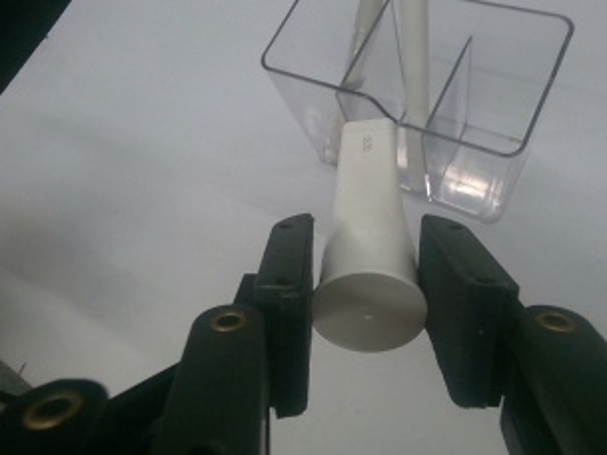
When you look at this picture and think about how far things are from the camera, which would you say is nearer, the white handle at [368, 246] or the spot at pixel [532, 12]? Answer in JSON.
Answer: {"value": "white handle at [368, 246]"}
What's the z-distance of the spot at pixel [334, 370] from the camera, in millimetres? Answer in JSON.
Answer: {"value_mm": 253}
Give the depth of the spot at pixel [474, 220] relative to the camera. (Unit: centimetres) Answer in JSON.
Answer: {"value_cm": 25.7}
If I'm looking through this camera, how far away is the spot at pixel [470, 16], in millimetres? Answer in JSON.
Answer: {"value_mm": 195}
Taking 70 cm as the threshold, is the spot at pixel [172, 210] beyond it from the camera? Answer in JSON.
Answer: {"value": false}
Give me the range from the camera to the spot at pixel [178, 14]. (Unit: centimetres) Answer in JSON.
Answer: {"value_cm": 39.3}
